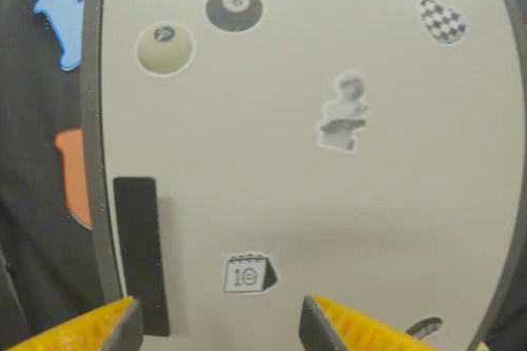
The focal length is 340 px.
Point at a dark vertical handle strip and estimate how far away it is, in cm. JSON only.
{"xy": [141, 256], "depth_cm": 26.3}
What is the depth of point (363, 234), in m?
0.246
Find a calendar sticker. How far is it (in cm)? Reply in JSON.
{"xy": [248, 273], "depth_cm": 26.6}
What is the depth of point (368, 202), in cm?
24.0
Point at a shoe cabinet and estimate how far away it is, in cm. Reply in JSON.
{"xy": [307, 156], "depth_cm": 24.1}
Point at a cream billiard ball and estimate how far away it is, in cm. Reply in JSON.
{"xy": [165, 47], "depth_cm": 24.1}
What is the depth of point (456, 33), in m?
0.200
